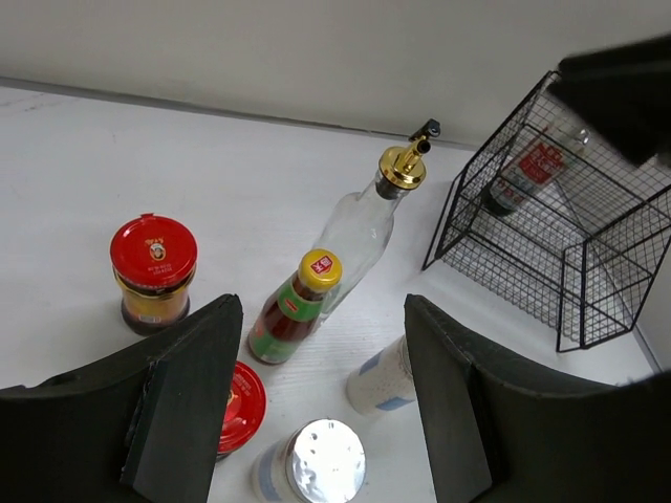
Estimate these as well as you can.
the gold cap at [320, 269] width, estimated ... 33 mm.
larger camera distance the bottle at [287, 319] or the gold cap at [320, 269] ... The bottle.
depth to the red-lidded jar at [152, 250] ... 328 mm.
